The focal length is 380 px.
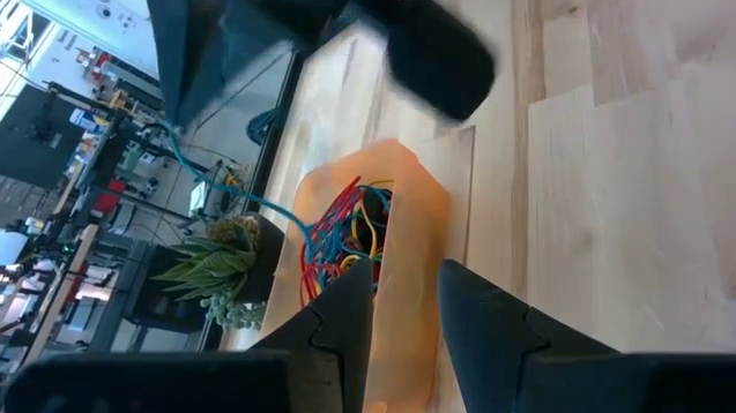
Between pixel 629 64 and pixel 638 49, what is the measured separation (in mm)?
10

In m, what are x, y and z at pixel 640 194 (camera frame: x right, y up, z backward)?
(0.145, 0.006, -0.196)

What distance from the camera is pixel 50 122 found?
261.7cm

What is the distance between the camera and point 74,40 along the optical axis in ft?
13.348

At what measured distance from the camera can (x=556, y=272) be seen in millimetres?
213

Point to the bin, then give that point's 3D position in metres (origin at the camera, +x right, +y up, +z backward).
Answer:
(417,224), at (0.034, -0.012, -0.256)

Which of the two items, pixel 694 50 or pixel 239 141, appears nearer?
pixel 694 50

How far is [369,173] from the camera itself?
1.014 ft

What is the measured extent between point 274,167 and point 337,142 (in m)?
0.156

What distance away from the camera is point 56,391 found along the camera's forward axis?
0.036 m

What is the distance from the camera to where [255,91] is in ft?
11.379

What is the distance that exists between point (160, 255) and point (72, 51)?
3.152 m

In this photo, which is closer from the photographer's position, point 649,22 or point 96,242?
point 649,22

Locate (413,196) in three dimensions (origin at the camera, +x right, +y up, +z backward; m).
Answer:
(0.031, 0.007, -0.256)

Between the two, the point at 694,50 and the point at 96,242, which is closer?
the point at 694,50

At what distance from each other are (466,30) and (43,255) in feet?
10.837

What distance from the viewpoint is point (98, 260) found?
2.735 m

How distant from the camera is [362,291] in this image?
84 millimetres
